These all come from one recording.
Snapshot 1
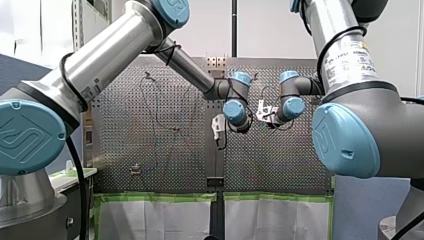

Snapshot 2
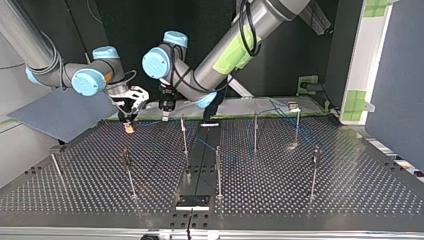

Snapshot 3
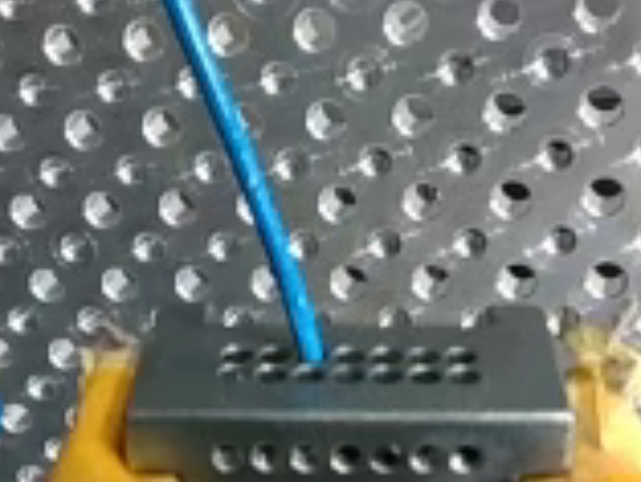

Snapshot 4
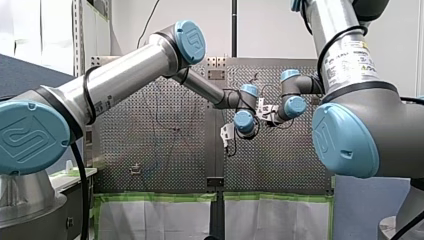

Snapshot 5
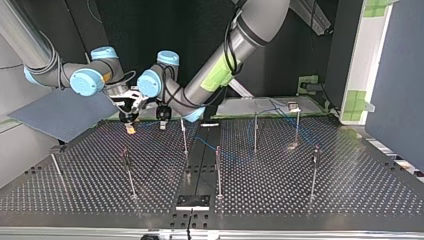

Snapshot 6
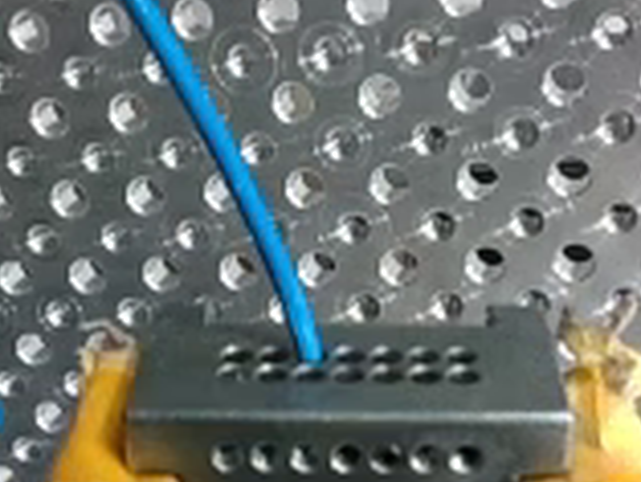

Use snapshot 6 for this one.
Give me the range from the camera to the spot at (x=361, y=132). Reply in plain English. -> It's 27.5cm away.
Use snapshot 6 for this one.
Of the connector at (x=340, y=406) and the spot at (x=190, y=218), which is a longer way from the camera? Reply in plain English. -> The spot at (x=190, y=218), by depth.
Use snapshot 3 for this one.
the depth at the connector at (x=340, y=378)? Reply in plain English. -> About 12.3cm from the camera.
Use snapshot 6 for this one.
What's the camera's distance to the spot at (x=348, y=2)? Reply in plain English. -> Roughly 26.4cm from the viewpoint.
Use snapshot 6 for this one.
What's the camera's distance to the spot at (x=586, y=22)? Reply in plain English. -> Approximately 25.3cm.
